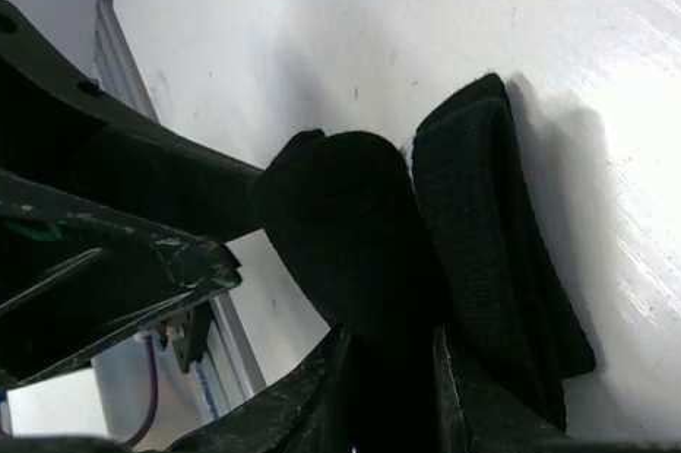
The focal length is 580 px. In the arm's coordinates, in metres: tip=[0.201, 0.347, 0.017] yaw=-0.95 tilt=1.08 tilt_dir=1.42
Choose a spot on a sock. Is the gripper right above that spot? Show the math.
Sock: pixel (515, 314)
Spot straight below the gripper: (438, 323)
Offset right in the image ≈ 0.038 m
Offset up in the image ≈ 0.013 m
Image right, in the arm's axes = (cos(yaw), sin(yaw)) = (cos(-0.95), sin(-0.95)) = (0.582, -0.813)
Image up, in the arm's axes = (-sin(yaw), cos(yaw)) = (0.813, 0.582)
Move = offset right × image right + offset up × image up = 0.038 × (0.582, -0.813) + 0.013 × (0.813, 0.582) = (0.033, -0.023) m
Goal = tip + move = (0.201, 0.347) + (0.033, -0.023) = (0.234, 0.324) m
Length of the move = √(0.033² + (-0.023)²) = 0.040 m
Lined up (within 0.02 m)? 0.040 ≥ 0.02, so no
